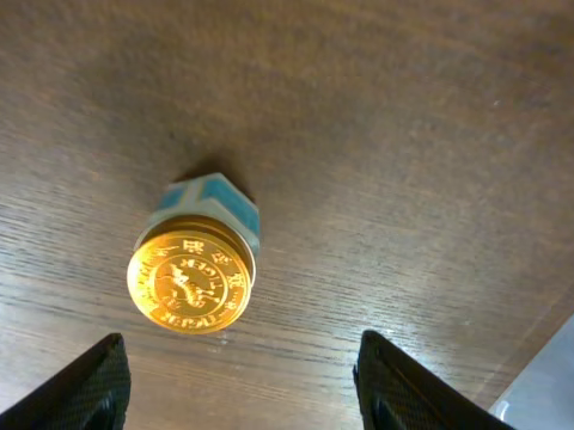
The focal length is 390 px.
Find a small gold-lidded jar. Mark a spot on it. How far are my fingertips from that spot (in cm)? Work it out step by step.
Where the fingertips would meet: at (241, 353), depth ≈ 9.5 cm
Small gold-lidded jar: at (193, 260), depth ≈ 11.5 cm
Ahead = object depth - fingertip depth = 11.5 - 9.5 = 2.0 cm
Right of the fingertips ≈ -1.5 cm
Down from the fingertips ≈ -2.0 cm
Total distance = √(ahead² + right² + down²) = √(2.0² + (-1.5)² + (-2.0)²) = 3.2 cm
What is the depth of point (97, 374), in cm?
7.6
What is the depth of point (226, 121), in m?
0.153
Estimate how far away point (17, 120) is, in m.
0.154
